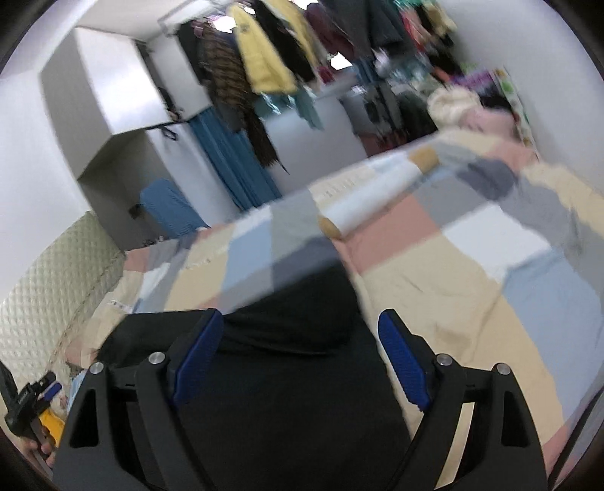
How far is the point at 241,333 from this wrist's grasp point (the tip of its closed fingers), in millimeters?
187

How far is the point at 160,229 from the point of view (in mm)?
1564

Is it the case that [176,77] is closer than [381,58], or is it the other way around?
[381,58]

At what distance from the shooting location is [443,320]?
0.866 feet

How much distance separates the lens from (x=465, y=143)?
0.612m

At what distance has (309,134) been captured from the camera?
209.9cm

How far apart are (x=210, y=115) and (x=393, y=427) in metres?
2.351

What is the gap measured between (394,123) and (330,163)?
0.873 metres

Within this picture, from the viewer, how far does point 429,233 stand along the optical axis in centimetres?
41.7

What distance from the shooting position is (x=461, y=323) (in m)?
0.244

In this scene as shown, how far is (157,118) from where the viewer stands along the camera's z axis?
1.283 metres

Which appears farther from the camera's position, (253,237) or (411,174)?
(253,237)

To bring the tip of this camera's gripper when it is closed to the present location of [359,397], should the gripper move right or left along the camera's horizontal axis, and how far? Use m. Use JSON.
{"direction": "right", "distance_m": 0.067}

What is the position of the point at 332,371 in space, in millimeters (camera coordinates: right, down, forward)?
(41, 149, 256)

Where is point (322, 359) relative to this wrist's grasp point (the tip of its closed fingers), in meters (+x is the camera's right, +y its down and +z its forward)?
(0.029, 0.104, 0.143)

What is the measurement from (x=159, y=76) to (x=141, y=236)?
1.536 meters

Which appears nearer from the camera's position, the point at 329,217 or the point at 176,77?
the point at 329,217

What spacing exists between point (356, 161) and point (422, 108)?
99.0 cm

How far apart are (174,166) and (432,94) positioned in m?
1.981

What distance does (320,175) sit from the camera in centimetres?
234.0

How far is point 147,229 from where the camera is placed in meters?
1.518

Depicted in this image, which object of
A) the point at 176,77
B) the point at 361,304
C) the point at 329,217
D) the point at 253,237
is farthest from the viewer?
the point at 176,77

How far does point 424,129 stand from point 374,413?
1885 mm

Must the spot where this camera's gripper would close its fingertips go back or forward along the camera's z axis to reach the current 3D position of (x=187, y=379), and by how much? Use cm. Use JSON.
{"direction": "back", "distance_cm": 6.4}

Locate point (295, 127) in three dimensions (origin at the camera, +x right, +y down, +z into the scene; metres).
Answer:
(-0.029, -1.188, 2.045)

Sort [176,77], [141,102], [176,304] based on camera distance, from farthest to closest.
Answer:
[176,77] → [141,102] → [176,304]

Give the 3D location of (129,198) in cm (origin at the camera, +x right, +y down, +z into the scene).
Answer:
(-128.6, -38.3, 139.3)
